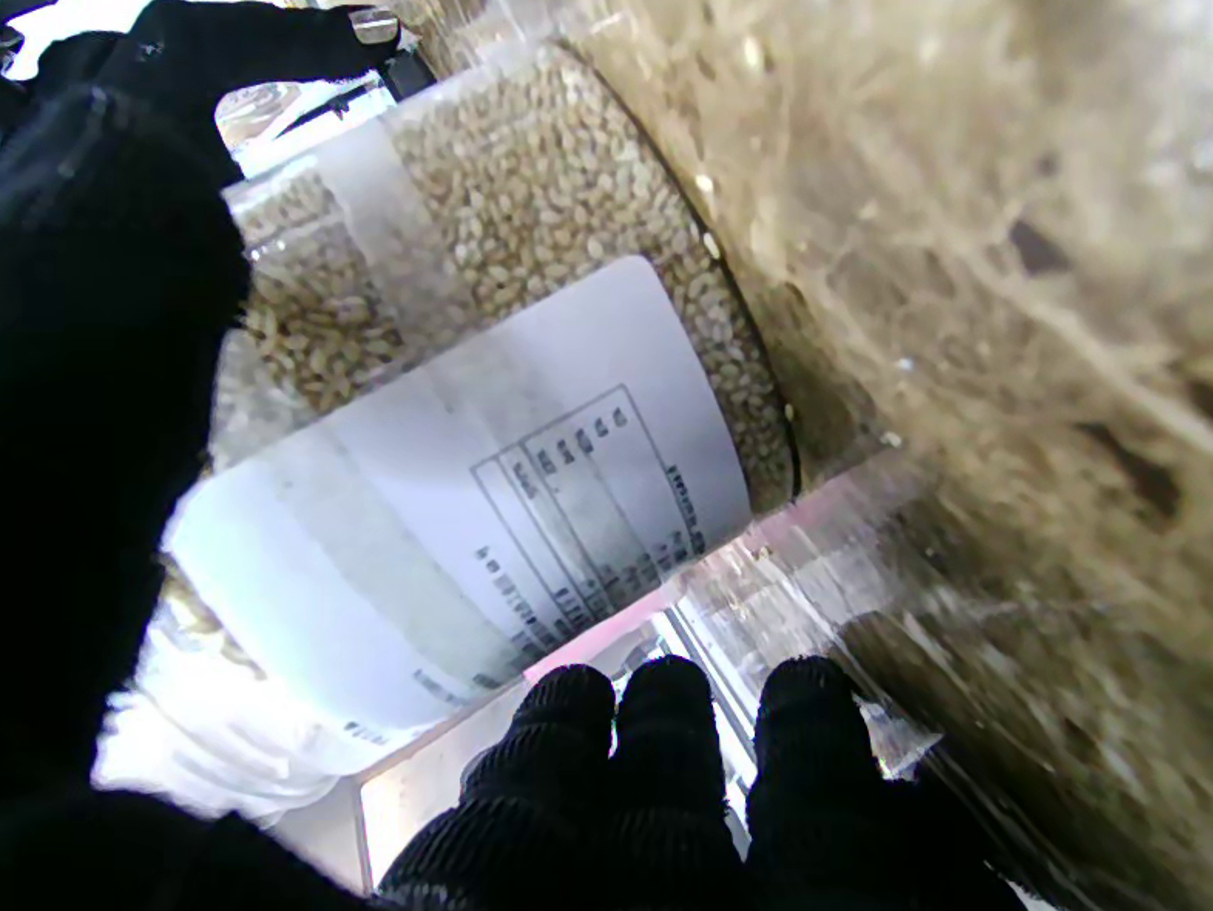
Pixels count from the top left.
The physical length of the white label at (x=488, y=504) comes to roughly 62 millimetres.
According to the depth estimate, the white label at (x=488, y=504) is 96 millimetres from the camera.
